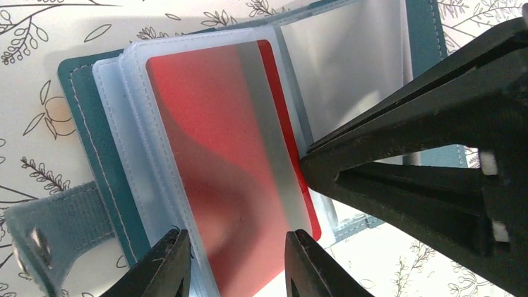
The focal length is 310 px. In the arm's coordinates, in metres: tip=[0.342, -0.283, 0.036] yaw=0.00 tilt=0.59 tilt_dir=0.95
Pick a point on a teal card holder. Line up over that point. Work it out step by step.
Teal card holder: at (85, 108)
Spot straight below the gripper: (231, 238)
Gap right in the picture: about -0.046 m
Gap up in the picture: about 0.044 m
Picture right, in the arm's axes = (cos(yaw), sin(yaw)) = (cos(0.00), sin(0.00)) = (1.000, 0.000)
Picture up, in the arm's axes = (-sin(yaw), cos(yaw)) = (0.000, 1.000)
Move = gap right * picture right + gap up * picture up = -0.046 * (1.000, 0.000) + 0.044 * (0.000, 1.000) = (-0.046, 0.044) m
New position = tip + move = (0.342, -0.283) + (-0.046, 0.044) = (0.296, -0.239) m
Distance to move = sqrt((-0.046)^2 + 0.044^2) = 0.064 m
Lined up already (within 0.02 m)? 0.064 >= 0.02, so no
